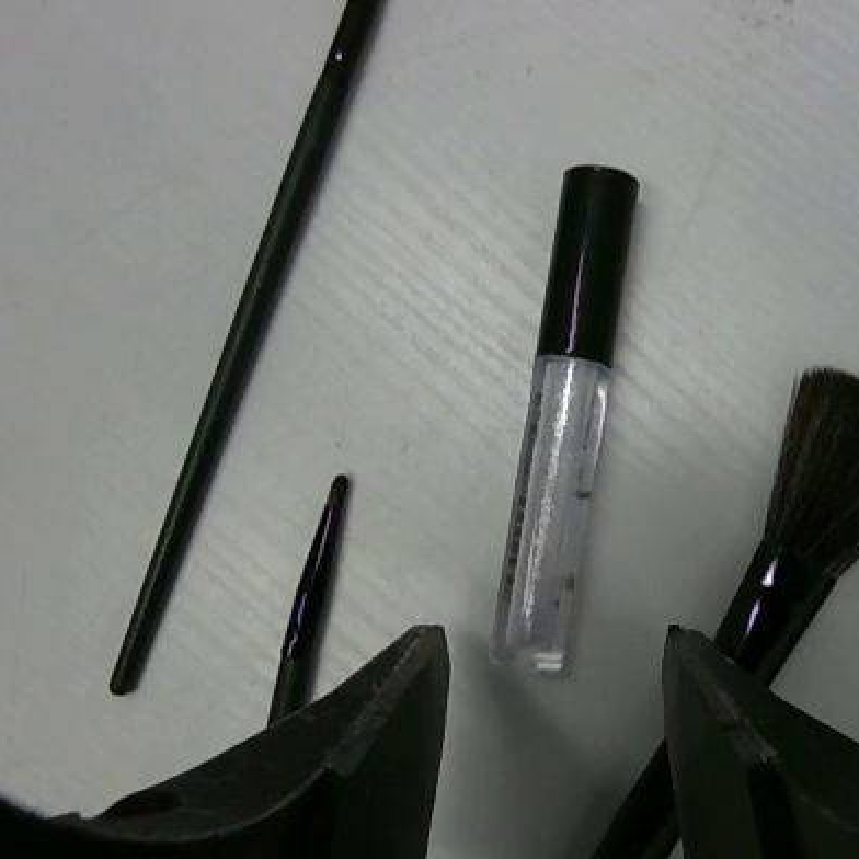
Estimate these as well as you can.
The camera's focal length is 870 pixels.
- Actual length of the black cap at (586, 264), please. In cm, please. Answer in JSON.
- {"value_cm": 3}
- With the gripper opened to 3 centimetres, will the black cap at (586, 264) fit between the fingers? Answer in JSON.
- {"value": true}
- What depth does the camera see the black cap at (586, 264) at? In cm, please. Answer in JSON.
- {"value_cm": 15}
